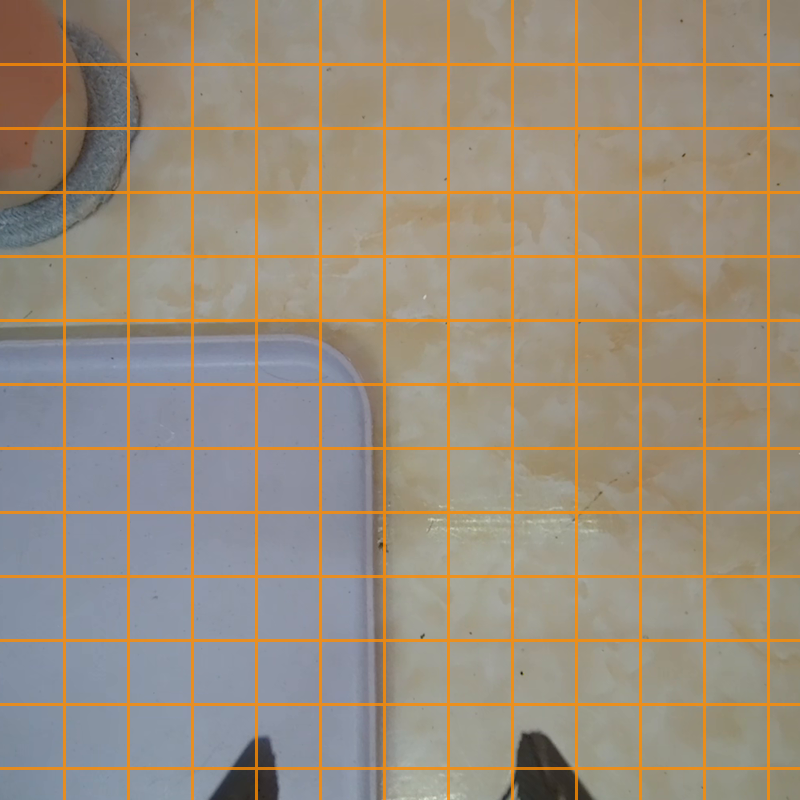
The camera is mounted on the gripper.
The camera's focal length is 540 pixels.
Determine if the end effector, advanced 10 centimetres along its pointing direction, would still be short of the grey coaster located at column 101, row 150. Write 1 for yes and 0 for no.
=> 1
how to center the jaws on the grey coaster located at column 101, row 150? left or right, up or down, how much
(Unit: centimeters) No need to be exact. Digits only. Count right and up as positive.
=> -13, 9
